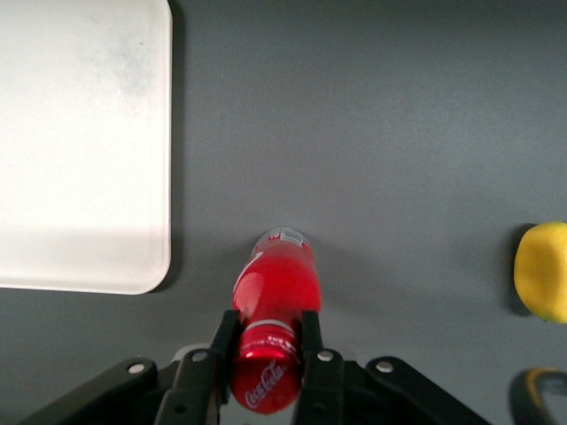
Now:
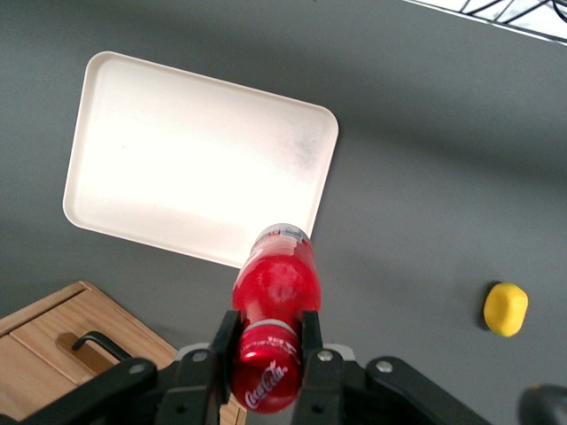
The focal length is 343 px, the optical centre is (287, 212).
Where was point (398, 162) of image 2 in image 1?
[296, 46]
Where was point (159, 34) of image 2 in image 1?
out of view
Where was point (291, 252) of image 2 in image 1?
moved
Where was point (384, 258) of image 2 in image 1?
[314, 224]
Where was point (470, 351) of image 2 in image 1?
[506, 356]
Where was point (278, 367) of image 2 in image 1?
moved
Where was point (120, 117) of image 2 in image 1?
out of view
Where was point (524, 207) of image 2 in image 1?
[549, 77]
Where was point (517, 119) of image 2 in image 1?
out of view
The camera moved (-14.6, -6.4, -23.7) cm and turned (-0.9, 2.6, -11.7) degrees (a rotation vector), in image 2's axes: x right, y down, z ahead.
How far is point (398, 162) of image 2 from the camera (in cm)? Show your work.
Match in image 1: (296, 46)
Lens distortion: small
With the camera's turn undone = (296, 46) rotated by (0.9, -2.6, 11.7) degrees = (315, 43)
Disparity in y = 43 - 162 = -119 px
Pixels from centre = 43 - 212 = -169 px
Depth = (focal length * move down - pixels from centre * move ahead) / disparity = (343 * (-6.4) - (-169) * (-23.7)) / (-119) = (-2195.2 - 4005.3) / (-119) = -6200.5 / (-119) = 52.1 cm
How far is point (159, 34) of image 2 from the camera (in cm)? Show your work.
Match in image 1: out of view, so can't triangulate
Depth by eye: about 49.9 cm
